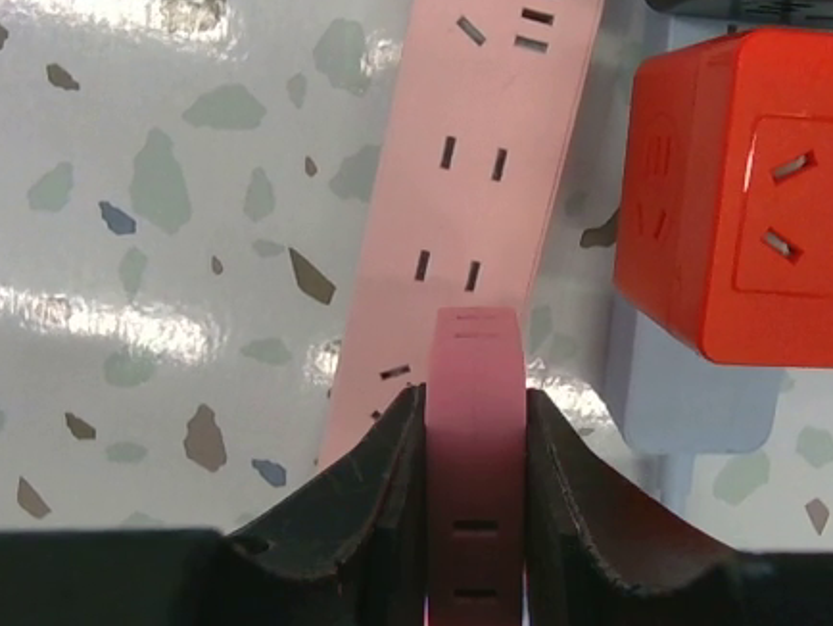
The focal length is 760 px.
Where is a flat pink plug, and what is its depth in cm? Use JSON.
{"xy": [476, 421], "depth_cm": 12.1}
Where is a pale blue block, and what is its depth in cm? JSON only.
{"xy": [690, 402], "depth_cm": 20.5}
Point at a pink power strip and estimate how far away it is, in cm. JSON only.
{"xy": [498, 95], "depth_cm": 17.9}
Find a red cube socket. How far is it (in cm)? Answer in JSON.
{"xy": [824, 210], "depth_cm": 13.2}
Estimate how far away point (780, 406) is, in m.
0.240
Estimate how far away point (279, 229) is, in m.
0.209
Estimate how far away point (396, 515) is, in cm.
8.6
